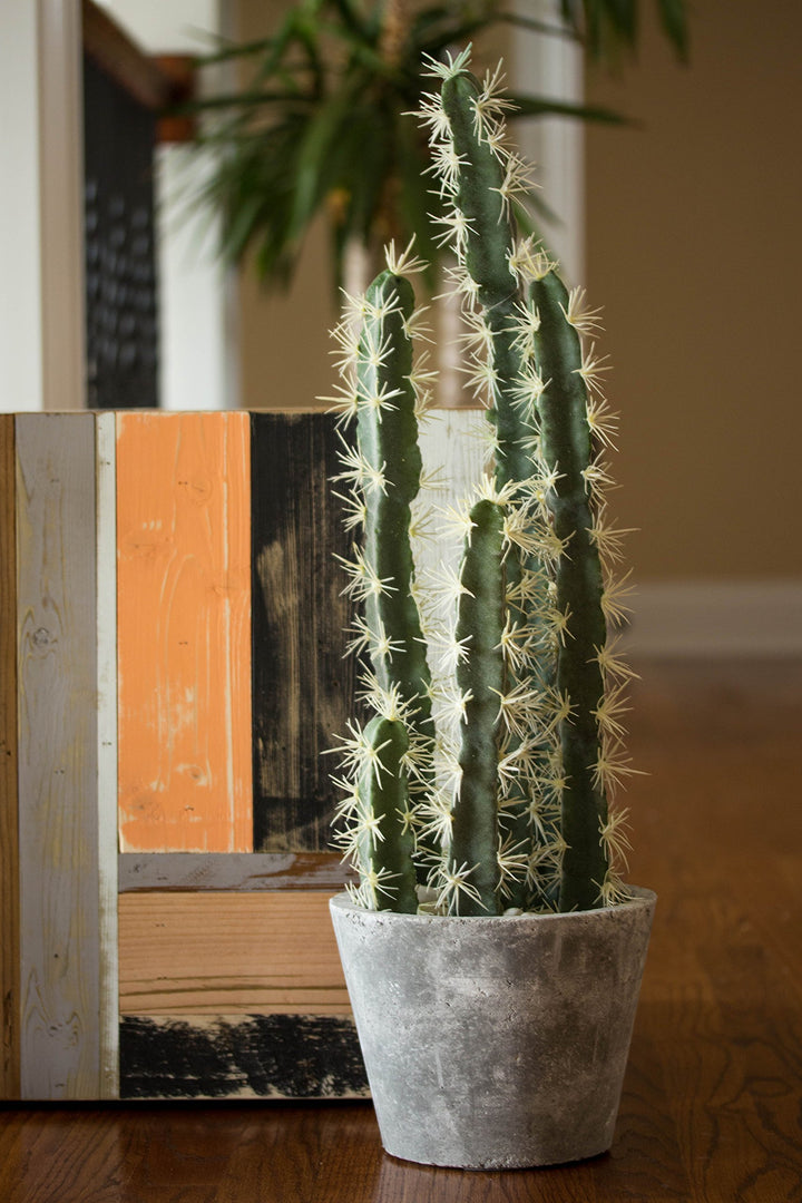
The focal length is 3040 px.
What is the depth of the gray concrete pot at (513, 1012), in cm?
182.2
